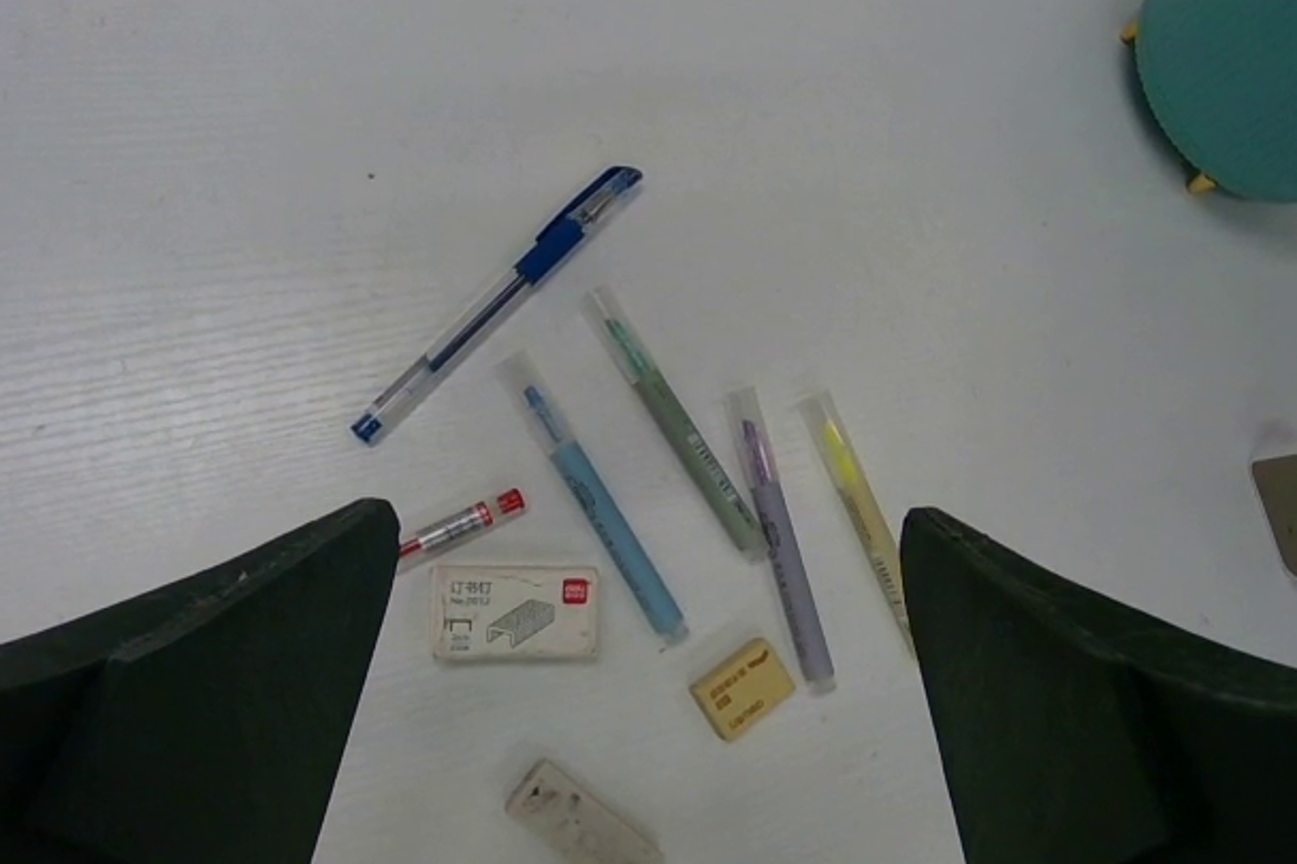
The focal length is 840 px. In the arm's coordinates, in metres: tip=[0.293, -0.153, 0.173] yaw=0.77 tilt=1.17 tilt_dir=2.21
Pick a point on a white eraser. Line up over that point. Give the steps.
White eraser: pixel (583, 828)
Where the gripper would land: (533, 580)
Gap right in the image ≈ 0.021 m
Gap up in the image ≈ -0.080 m
Image right, in the arm's axes = (cos(yaw), sin(yaw)) = (cos(0.77), sin(0.77)) = (0.718, 0.696)
Image up, in the arm's axes = (-sin(yaw), cos(yaw)) = (-0.696, 0.718)
Move = gap right * image right + gap up * image up = 0.021 * (0.718, 0.696) + (-0.080) * (-0.696, 0.718) = (0.071, -0.043) m
Goal = tip + move = (0.293, -0.153) + (0.071, -0.043) = (0.364, -0.196) m
Distance to move = sqrt(0.071^2 + (-0.043)^2) = 0.083 m
Lined up before moving (within 0.02 m)? 0.083 >= 0.02, so no
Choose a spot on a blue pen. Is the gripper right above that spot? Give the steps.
Blue pen: pixel (502, 306)
Where the gripper would land: (533, 580)
Gap right in the image ≈ -0.016 m
Gap up in the image ≈ 0.100 m
Image right, in the arm's axes = (cos(yaw), sin(yaw)) = (cos(0.77), sin(0.77)) = (0.718, 0.696)
Image up, in the arm's axes = (-sin(yaw), cos(yaw)) = (-0.696, 0.718)
Move = gap right * image right + gap up * image up = -0.016 * (0.718, 0.696) + 0.100 * (-0.696, 0.718) = (-0.081, 0.061) m
Goal = tip + move = (0.293, -0.153) + (-0.081, 0.061) = (0.212, -0.092) m
Distance to move = sqrt((-0.081)^2 + 0.061^2) = 0.101 m
Lined up (within 0.02 m)? 0.101 >= 0.02, so no
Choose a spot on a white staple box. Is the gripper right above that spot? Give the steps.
White staple box: pixel (513, 609)
Where the gripper would land: (533, 580)
Gap right in the image ≈ -0.007 m
Gap up in the image ≈ -0.010 m
Image right, in the arm's axes = (cos(yaw), sin(yaw)) = (cos(0.77), sin(0.77)) = (0.718, 0.696)
Image up, in the arm's axes = (-sin(yaw), cos(yaw)) = (-0.696, 0.718)
Move = gap right * image right + gap up * image up = -0.007 * (0.718, 0.696) + (-0.010) * (-0.696, 0.718) = (0.002, -0.012) m
Goal = tip + move = (0.293, -0.153) + (0.002, -0.012) = (0.295, -0.165) m
Distance to move = sqrt(0.002^2 + (-0.012)^2) = 0.012 m
Lined up (within 0.02 m)? 0.012 < 0.02, so yes
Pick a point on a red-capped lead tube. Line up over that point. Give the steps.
Red-capped lead tube: pixel (463, 525)
Where the gripper would land: (533, 580)
Gap right in the image ≈ -0.024 m
Gap up in the image ≈ 0.018 m
Image right, in the arm's axes = (cos(yaw), sin(yaw)) = (cos(0.77), sin(0.77)) = (0.718, 0.696)
Image up, in the arm's axes = (-sin(yaw), cos(yaw)) = (-0.696, 0.718)
Move = gap right * image right + gap up * image up = -0.024 * (0.718, 0.696) + 0.018 * (-0.696, 0.718) = (-0.030, -0.004) m
Goal = tip + move = (0.293, -0.153) + (-0.030, -0.004) = (0.263, -0.157) m
Distance to move = sqrt((-0.030)^2 + (-0.004)^2) = 0.030 m
Lined up before moving (within 0.02 m)? 0.030 >= 0.02, so no
